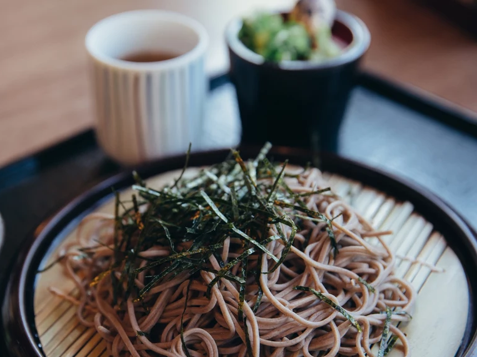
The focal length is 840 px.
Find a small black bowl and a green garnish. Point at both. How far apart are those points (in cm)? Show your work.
Small black bowl: pixel (296, 90), depth ≈ 47.9 cm
Green garnish: pixel (287, 36), depth ≈ 49.4 cm
Difference across the image ≈ 3.4 cm
Depth difference = 49.4 - 47.9 = 1.5 cm
Total distance = √(difference across the image² + depth difference²) = √(3.4² + 1.5²) = 3.7 cm
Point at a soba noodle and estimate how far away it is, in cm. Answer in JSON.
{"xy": [217, 283], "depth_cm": 38.8}
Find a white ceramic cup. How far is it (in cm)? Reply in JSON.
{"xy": [147, 87], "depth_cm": 47.1}
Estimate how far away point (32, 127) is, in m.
0.57
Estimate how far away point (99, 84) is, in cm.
48.5
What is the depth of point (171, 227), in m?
0.40
